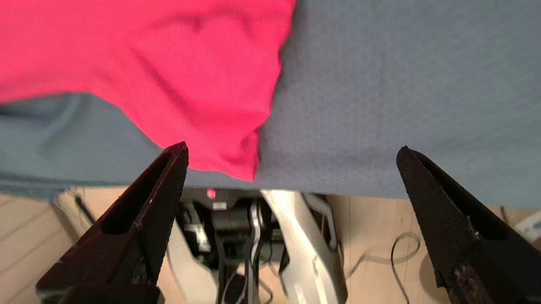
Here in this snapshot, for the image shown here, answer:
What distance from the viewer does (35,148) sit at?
12.60 inches

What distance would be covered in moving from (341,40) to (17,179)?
462mm

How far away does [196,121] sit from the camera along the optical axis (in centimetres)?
22.3

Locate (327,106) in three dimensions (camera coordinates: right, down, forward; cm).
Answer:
(4.5, -3.7, 21.3)

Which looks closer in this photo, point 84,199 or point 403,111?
point 403,111

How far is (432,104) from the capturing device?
194 mm

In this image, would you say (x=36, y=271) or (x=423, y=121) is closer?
(x=423, y=121)

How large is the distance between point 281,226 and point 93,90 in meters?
0.577

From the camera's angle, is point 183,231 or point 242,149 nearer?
point 242,149

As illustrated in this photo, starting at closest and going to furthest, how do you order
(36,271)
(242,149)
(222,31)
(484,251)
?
(484,251), (222,31), (242,149), (36,271)

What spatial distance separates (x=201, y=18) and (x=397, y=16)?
13.0 cm

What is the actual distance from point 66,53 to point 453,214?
29.3 cm

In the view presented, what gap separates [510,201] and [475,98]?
0.102 meters

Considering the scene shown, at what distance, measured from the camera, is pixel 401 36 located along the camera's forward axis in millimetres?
175

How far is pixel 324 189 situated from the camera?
0.280 m

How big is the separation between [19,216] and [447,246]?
162.9 cm

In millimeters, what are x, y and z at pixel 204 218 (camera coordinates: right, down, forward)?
(-204, 199, 840)

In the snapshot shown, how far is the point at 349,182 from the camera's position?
255 millimetres

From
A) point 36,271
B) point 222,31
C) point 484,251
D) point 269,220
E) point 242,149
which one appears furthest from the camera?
point 36,271

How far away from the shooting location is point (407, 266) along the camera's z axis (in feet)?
3.220

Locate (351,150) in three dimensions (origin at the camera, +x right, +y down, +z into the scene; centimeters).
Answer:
(7.0, -0.3, 23.2)

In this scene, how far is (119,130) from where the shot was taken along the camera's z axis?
0.284m

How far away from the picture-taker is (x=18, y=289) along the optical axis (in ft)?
3.892
